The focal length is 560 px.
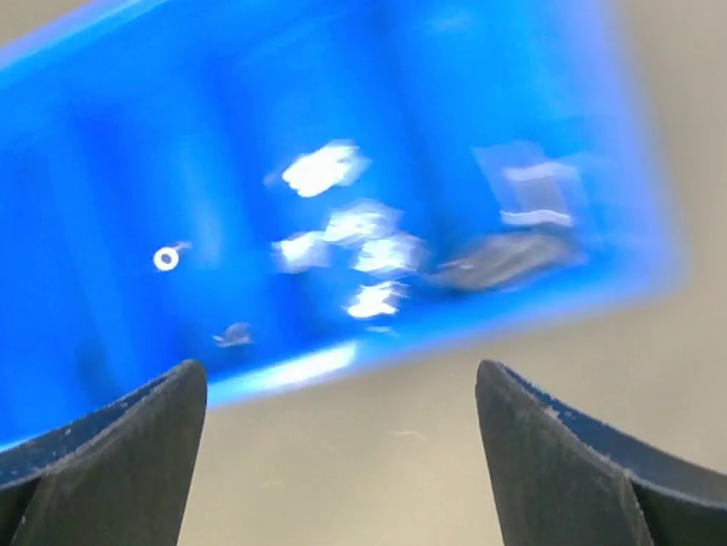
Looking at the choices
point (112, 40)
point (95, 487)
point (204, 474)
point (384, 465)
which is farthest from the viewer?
point (204, 474)

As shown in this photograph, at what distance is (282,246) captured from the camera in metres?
0.33

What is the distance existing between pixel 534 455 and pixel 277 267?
0.25 metres

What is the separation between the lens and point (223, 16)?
11.69 inches

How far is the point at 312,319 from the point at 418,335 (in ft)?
0.21

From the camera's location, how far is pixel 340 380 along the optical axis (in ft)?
1.08

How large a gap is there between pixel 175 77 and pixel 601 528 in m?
0.34

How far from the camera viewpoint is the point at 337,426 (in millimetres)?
328

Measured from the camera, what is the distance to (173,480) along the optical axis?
117 millimetres

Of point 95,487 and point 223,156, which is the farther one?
point 223,156

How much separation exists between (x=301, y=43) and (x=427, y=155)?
0.329 ft

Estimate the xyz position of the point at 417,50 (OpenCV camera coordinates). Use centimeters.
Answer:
(3.0, -12.3, 31.4)

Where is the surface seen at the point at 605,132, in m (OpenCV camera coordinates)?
(0.127, -0.073, 0.294)

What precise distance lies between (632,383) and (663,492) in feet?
0.83

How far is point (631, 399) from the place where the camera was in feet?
0.96

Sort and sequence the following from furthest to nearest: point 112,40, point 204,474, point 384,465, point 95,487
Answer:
point 204,474 > point 384,465 > point 112,40 > point 95,487

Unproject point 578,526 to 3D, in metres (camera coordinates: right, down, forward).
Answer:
(0.032, 0.038, 0.082)

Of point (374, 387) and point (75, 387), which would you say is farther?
point (75, 387)

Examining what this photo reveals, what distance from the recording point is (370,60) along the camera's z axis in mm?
318

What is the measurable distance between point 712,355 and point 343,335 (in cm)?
19.4

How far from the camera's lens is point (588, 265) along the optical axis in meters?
0.29

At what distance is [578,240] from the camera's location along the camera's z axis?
29.2 cm

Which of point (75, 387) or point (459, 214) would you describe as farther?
point (75, 387)
